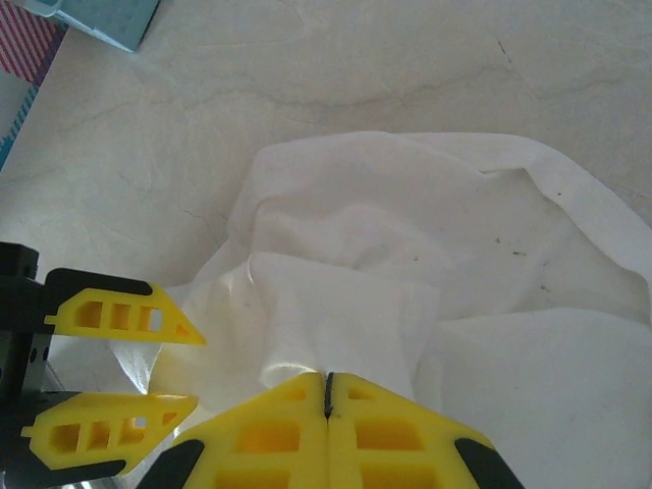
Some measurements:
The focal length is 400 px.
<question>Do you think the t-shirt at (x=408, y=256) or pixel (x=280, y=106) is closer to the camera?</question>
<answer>Looks like the t-shirt at (x=408, y=256).</answer>
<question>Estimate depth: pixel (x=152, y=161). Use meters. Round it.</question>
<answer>The camera is 0.39 meters from pixel (x=152, y=161).</answer>
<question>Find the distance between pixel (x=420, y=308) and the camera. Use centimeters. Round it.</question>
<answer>Maybe 20 centimeters.</answer>
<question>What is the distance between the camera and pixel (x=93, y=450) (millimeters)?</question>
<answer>154 millimeters from the camera.</answer>
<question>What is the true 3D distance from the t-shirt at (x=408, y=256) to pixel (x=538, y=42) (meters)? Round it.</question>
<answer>It's about 0.16 meters.</answer>
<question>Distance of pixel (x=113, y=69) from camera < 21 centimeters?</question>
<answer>no</answer>
